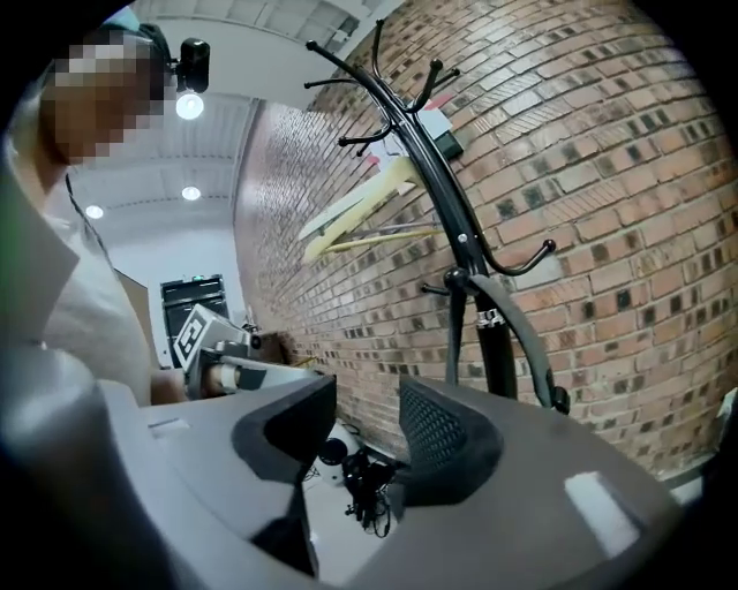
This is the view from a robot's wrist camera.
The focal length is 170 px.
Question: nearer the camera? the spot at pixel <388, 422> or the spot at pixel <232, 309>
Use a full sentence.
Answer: Checking the spot at pixel <388, 422> against the spot at pixel <232, 309>, the one with less depth is the spot at pixel <388, 422>.

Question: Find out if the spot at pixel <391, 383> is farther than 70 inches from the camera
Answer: no

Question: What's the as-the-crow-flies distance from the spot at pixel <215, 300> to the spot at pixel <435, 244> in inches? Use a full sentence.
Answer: The spot at pixel <215, 300> and the spot at pixel <435, 244> sit about 256.1 inches from each other.

